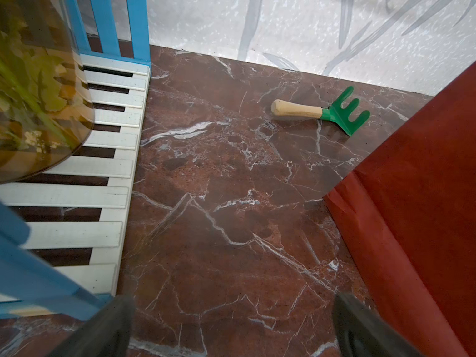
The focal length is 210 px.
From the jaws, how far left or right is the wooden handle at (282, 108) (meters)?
Right 0.074 meters
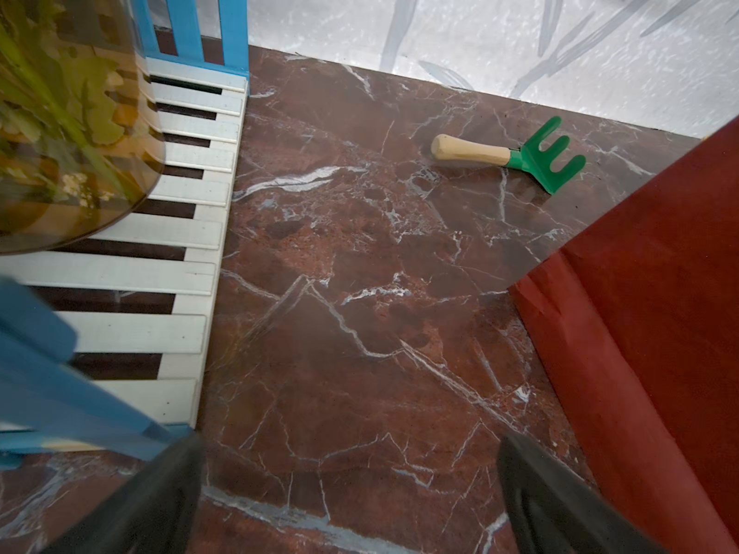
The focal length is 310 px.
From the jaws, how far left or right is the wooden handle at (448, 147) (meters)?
Right 0.095 meters
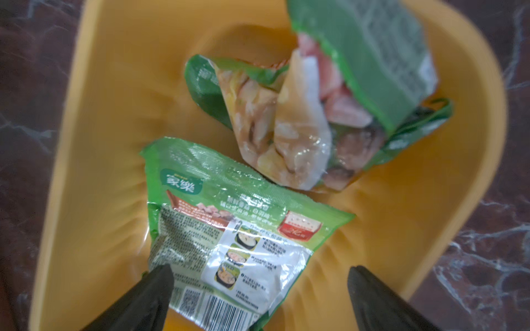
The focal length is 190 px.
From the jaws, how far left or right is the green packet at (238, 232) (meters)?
Left 0.015 meters
